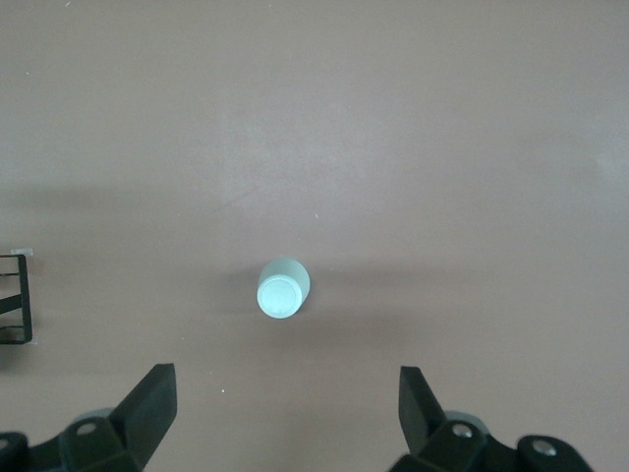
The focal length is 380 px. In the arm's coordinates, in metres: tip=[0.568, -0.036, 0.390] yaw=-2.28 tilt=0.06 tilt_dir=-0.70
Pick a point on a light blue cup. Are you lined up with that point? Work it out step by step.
Light blue cup: at (285, 279)
Spot straight below the gripper: (307, 264)
Gap right in the image ~ -0.026 m
Gap up in the image ~ -0.009 m
Image right, in the arm's axes = (cos(yaw), sin(yaw)) = (cos(-2.28), sin(-2.28)) = (-0.651, -0.759)
Image up, in the arm's axes = (-sin(yaw), cos(yaw)) = (0.759, -0.651)
Move = gap right * image right + gap up * image up = -0.026 * (-0.651, -0.759) + (-0.009) * (0.759, -0.651) = (0.010, 0.026) m
Goal = tip + move = (0.568, -0.036) + (0.010, 0.026) = (0.578, -0.010) m
Distance to move = sqrt(0.010**2 + 0.026**2) = 0.028 m
Lined up (within 0.02 m)? 0.028 >= 0.02, so no
